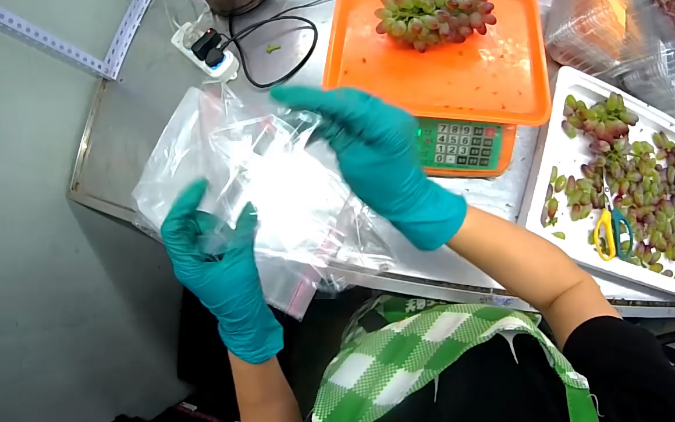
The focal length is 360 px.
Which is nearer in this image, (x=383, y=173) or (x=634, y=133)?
(x=383, y=173)

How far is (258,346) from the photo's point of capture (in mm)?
290

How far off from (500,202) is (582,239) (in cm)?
15.0

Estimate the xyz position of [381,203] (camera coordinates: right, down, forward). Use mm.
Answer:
(29, -5, 242)

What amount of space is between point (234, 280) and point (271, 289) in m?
0.278

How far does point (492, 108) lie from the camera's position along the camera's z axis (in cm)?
40.8

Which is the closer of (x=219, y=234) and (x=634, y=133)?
(x=219, y=234)

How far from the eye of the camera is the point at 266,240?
532mm

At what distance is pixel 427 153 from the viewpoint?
48.4 centimetres

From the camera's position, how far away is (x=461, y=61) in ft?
1.390

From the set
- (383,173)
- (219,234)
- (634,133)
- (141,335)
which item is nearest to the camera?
(383,173)

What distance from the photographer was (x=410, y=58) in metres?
0.433

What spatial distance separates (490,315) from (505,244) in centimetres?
6.2

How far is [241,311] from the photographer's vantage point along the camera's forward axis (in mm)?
268

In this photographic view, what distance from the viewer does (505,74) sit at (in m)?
0.411

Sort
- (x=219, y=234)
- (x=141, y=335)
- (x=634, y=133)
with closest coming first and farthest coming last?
(x=219, y=234), (x=634, y=133), (x=141, y=335)

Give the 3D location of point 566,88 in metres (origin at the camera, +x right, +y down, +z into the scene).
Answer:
(0.363, -0.192, 0.460)

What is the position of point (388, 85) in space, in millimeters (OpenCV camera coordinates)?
(63, -160, 436)

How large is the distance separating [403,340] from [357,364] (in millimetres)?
40

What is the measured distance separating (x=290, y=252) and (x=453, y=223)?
0.314 m

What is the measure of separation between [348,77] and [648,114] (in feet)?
1.711

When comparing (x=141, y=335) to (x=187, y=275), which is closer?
(x=187, y=275)

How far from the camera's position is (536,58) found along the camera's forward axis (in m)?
0.398
